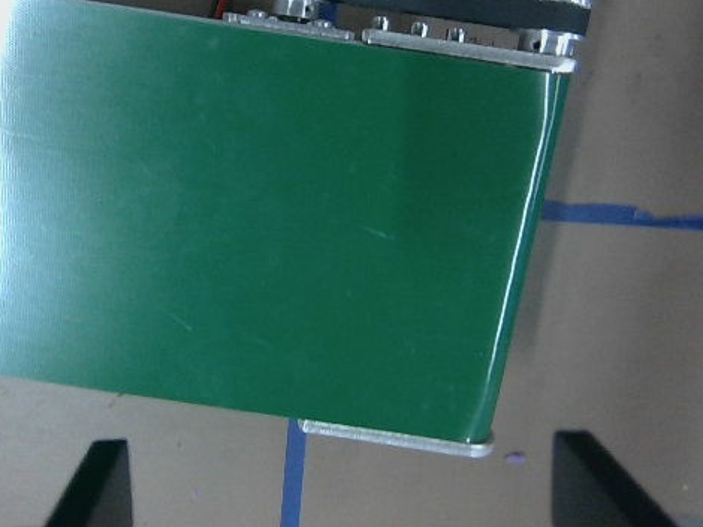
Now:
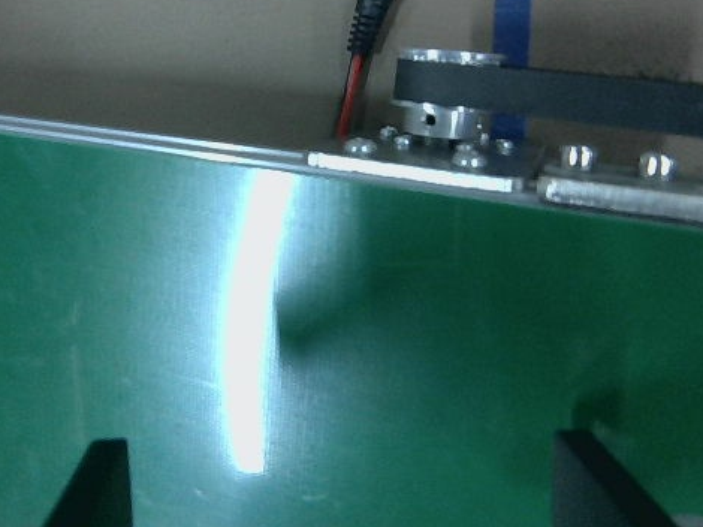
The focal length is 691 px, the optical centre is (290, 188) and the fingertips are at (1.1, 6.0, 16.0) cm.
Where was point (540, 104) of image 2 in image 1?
out of view
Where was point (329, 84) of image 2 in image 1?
out of view
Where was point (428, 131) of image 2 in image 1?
[289, 10]
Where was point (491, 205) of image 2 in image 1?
[338, 45]
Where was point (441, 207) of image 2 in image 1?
[310, 47]
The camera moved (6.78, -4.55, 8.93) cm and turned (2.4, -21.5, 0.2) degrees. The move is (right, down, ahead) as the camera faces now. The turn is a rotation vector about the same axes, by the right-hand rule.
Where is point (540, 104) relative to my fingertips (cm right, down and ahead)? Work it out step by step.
Same point in image 1: out of view, so can't triangulate
Depth by eye: about 15.3 cm
Right of the camera = (x - centre x) * depth / focal length = (540 - 290) * 15.3 / 691 = 5.5 cm
Down from the camera = (y - centre y) * depth / focal length = (104 - 188) * 15.3 / 691 = -1.9 cm
From the fingertips = (right, down, depth) - fingertips = (5.5, -1.9, 15.3) - (1.1, 6.0, 16.0) = (4.4, -7.9, -0.7) cm
Between the fingers? no
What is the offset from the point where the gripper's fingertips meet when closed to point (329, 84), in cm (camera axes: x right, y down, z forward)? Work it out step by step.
Same point in image 1: out of view, so can't triangulate
Depth by eye: about 22.2 cm
Right of the camera = (x - centre x) * depth / focal length = (329 - 290) * 22.2 / 691 = 1.3 cm
Down from the camera = (y - centre y) * depth / focal length = (84 - 188) * 22.2 / 691 = -3.3 cm
From the fingertips = (right, down, depth) - fingertips = (1.3, -3.3, 22.2) - (1.1, 6.0, 16.0) = (0.2, -9.3, 6.2) cm
Between the fingers? no
